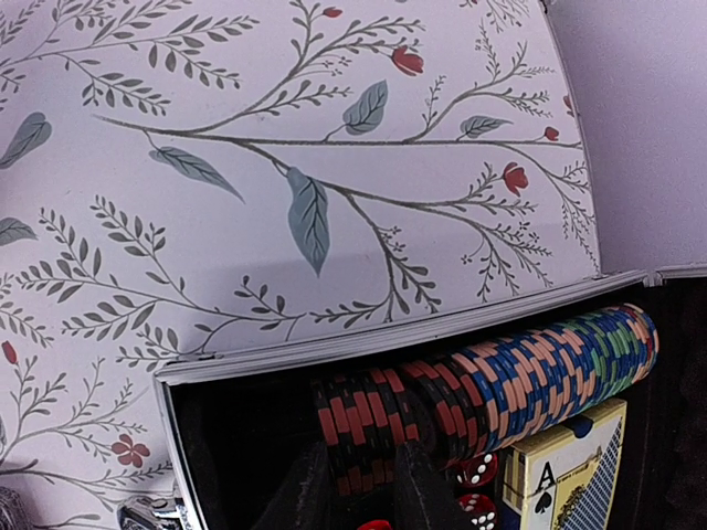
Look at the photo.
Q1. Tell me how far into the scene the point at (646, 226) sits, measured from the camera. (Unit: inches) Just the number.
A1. 7.8

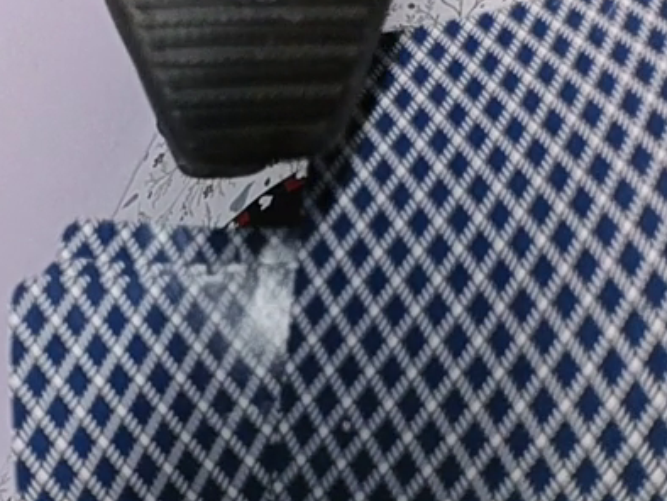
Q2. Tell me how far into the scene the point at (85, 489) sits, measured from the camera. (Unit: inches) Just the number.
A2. 2.0

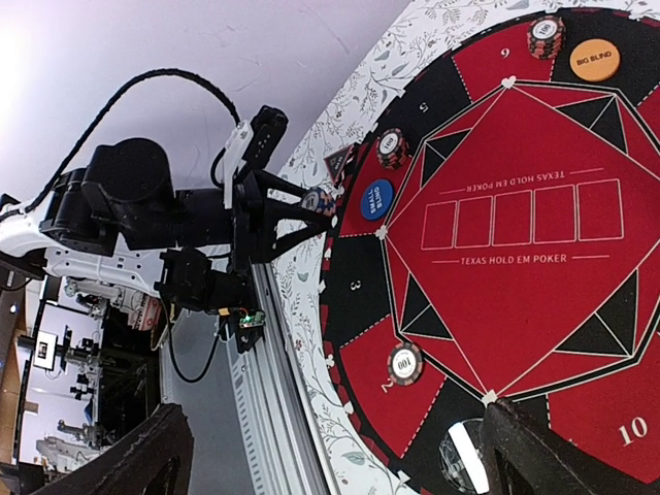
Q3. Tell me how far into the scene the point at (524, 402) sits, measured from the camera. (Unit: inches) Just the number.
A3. 8.2

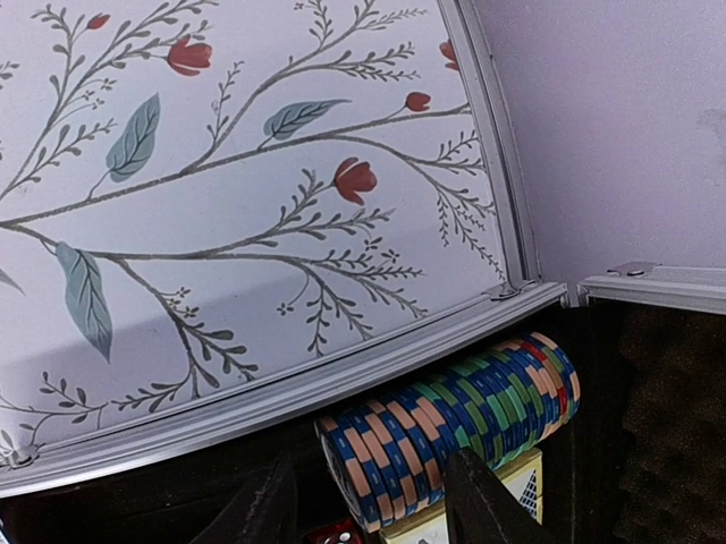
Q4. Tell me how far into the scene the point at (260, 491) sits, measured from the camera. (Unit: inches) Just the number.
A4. 2.8

